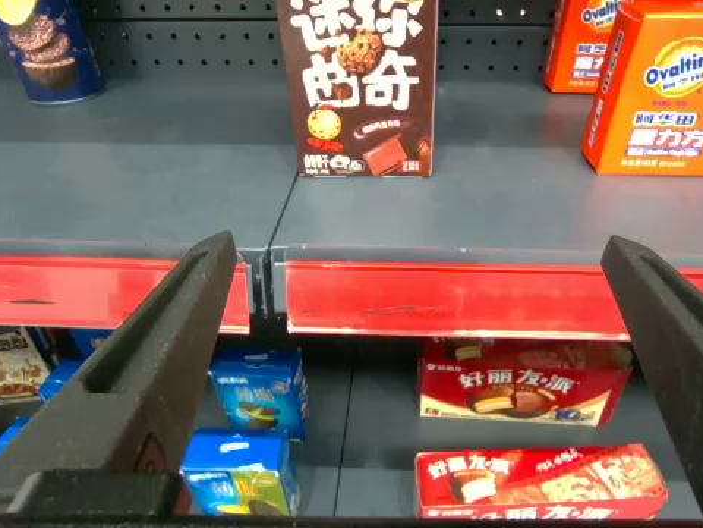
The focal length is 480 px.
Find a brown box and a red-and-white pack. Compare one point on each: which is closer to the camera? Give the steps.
Brown box: at (359, 43), depth ≈ 28.8 cm
Red-and-white pack: at (561, 483), depth ≈ 47.4 cm
Comparison: 28.8 < 47.4
Closer to the camera: brown box
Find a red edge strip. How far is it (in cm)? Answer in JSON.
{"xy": [79, 292], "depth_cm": 27.4}
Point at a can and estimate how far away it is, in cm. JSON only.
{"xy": [37, 24], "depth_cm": 39.7}
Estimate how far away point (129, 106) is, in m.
0.438
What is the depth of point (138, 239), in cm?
27.5
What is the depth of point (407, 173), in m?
0.327
